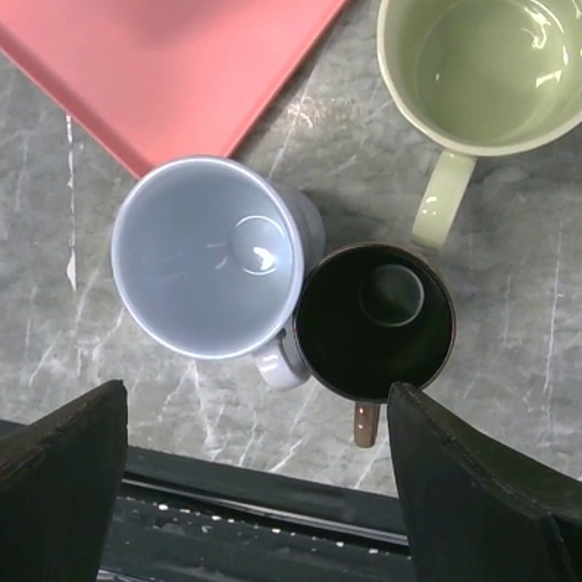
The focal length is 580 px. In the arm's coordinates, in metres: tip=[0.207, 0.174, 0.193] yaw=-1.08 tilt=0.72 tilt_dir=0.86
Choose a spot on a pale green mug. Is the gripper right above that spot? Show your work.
Pale green mug: at (496, 62)
Spot straight below the gripper: (369, 293)
Offset right in the picture ≈ 0.056 m
Offset up in the picture ≈ 0.114 m
Picture right, in the arm's axes = (cos(yaw), sin(yaw)) = (cos(-1.08), sin(-1.08)) = (0.471, -0.882)
Picture up, in the arm's axes = (-sin(yaw), cos(yaw)) = (0.882, 0.471)
Move = offset right × picture right + offset up × picture up = 0.056 × (0.471, -0.882) + 0.114 × (0.882, 0.471) = (0.127, 0.004) m
Target = tip + move = (0.207, 0.174) + (0.127, 0.004) = (0.334, 0.178) m
Length of the move = √(0.127² + 0.004²) = 0.127 m
Lined up (within 0.02 m)? 0.127 ≥ 0.02, so no
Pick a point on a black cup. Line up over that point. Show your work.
Black cup: at (375, 316)
Spot straight below the gripper: (369, 293)
Offset right in the picture ≈ 0.004 m
Offset up in the picture ≈ -0.014 m
Picture right, in the arm's axes = (cos(yaw), sin(yaw)) = (cos(-1.08), sin(-1.08)) = (0.471, -0.882)
Picture up, in the arm's axes = (-sin(yaw), cos(yaw)) = (0.882, 0.471)
Move = offset right × picture right + offset up × picture up = 0.004 × (0.471, -0.882) + (-0.014) × (0.882, 0.471) = (-0.010, -0.010) m
Target = tip + move = (0.207, 0.174) + (-0.010, -0.010) = (0.197, 0.164) m
Length of the move = √((-0.010)² + (-0.010)²) = 0.014 m
Already lined up (within 0.02 m)? 0.014 < 0.02, so yes
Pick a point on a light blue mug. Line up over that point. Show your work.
Light blue mug: at (215, 250)
Spot straight below the gripper: (369, 293)
Offset right in the picture ≈ -0.076 m
Offset up in the picture ≈ 0.023 m
Picture right, in the arm's axes = (cos(yaw), sin(yaw)) = (cos(-1.08), sin(-1.08)) = (0.471, -0.882)
Picture up, in the arm's axes = (-sin(yaw), cos(yaw)) = (0.882, 0.471)
Move = offset right × picture right + offset up × picture up = -0.076 × (0.471, -0.882) + 0.023 × (0.882, 0.471) = (-0.016, 0.078) m
Target = tip + move = (0.207, 0.174) + (-0.016, 0.078) = (0.191, 0.252) m
Length of the move = √((-0.016)² + 0.078²) = 0.080 m
Already lined up (within 0.02 m)? 0.080 ≥ 0.02, so no
